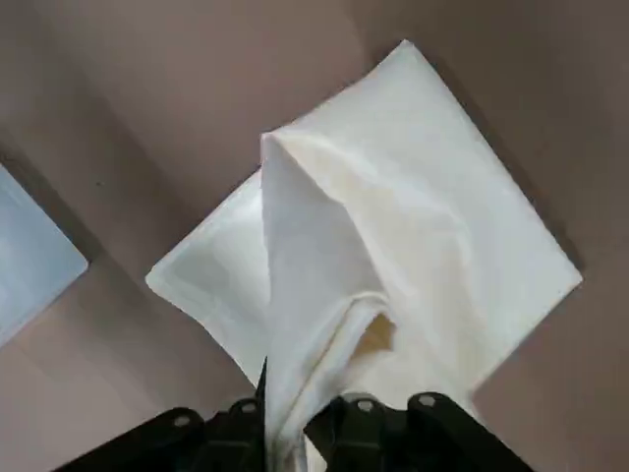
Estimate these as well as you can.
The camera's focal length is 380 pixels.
Estimate the distance between the camera and the spot at pixel (355, 400).
[A] 4.4 in [B] 7.3 in
A
Estimate the distance between the camera and the spot at pixel (590, 311).
[A] 5.5 in [B] 13.6 in [C] 8.6 in [D] 3.5 in
B
How far away does the spot at pixel (344, 50) sit from the point where this was shot?
[A] 4.4 in [B] 20.7 in [C] 12.4 in [D] 7.4 in
C
Depth to the spot at pixel (243, 228), please.
[A] 24.2 in [B] 10.4 in [C] 15.8 in
C
Given the spot at pixel (591, 431) and the spot at pixel (407, 78), return the one closer to the camera.
[A] the spot at pixel (591, 431) [B] the spot at pixel (407, 78)
B
camera to the spot at pixel (201, 299) distance pls
[A] 11.3 in [B] 7.0 in [C] 18.1 in
C
